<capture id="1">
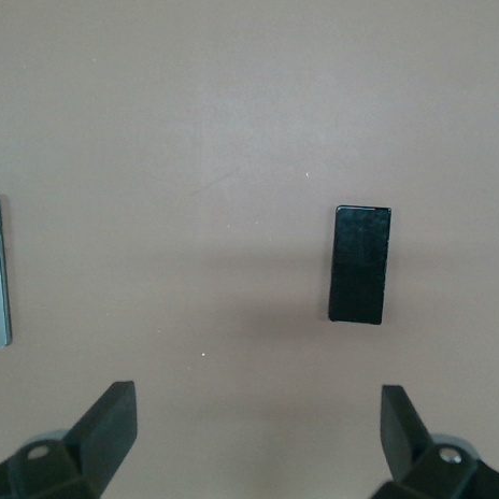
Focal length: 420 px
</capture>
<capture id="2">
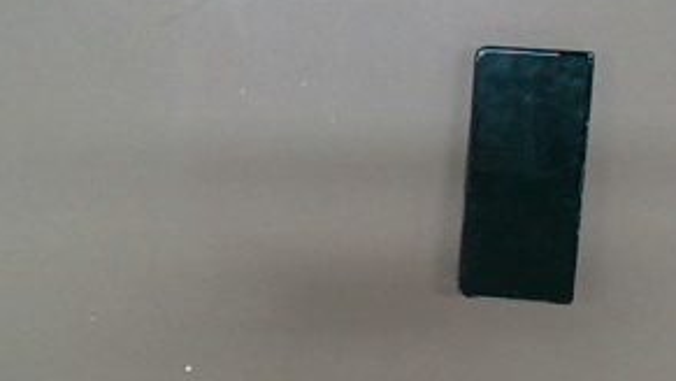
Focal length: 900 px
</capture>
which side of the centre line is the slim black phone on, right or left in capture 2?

Right.

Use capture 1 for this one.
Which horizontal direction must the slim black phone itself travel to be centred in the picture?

Left.

